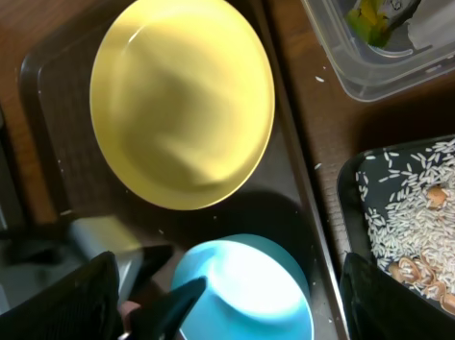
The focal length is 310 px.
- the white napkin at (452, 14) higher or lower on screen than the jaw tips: higher
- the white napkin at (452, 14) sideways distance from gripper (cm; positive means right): 11.8
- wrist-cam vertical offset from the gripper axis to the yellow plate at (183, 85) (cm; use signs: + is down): -2.2
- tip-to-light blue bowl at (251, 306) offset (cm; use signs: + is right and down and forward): [2.2, 16.3, 13.3]
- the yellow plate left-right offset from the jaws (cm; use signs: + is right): -3.9
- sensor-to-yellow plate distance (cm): 27.6
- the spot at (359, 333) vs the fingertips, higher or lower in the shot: lower
